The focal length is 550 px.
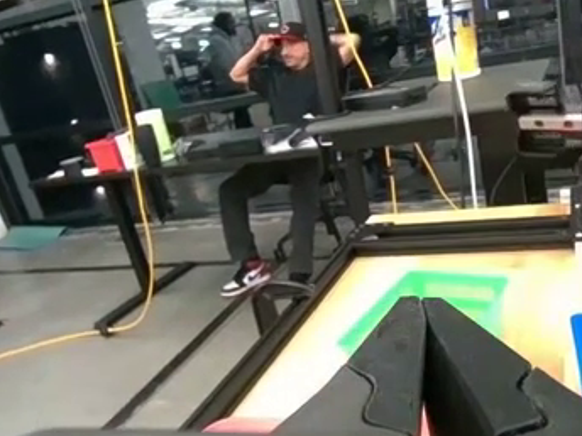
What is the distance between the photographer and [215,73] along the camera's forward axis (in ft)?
12.425

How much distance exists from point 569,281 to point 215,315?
244.1cm

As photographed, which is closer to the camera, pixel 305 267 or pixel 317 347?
pixel 317 347

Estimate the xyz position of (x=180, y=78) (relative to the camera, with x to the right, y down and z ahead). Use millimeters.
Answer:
(-730, -947, 3889)

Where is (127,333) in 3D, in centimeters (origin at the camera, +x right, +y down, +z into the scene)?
(-81.6, 59.4, 293.6)

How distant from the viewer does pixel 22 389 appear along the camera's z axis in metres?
2.661

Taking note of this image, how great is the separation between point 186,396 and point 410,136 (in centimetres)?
158.6

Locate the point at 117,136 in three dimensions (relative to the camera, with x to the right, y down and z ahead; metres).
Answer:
(-0.767, -0.370, 2.626)

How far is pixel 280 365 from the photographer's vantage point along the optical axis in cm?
57.1

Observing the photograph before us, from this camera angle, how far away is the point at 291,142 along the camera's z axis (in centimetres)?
224.1

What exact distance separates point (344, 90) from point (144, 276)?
2.346 meters

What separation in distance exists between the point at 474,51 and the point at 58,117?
3746 millimetres

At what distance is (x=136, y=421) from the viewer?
215.7 centimetres

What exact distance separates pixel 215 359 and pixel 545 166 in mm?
1815

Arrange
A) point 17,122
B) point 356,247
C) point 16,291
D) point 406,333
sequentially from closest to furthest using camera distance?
point 406,333 → point 356,247 → point 16,291 → point 17,122

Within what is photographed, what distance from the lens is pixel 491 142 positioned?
99.0cm

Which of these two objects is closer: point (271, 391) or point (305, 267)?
point (271, 391)

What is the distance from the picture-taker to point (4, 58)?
4.361 m

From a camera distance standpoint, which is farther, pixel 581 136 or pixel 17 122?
pixel 17 122

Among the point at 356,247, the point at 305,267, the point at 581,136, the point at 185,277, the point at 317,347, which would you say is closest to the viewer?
the point at 581,136

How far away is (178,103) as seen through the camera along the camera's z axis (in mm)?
3951

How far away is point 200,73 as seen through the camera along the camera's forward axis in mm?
3827

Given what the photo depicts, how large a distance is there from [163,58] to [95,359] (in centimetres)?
209.1
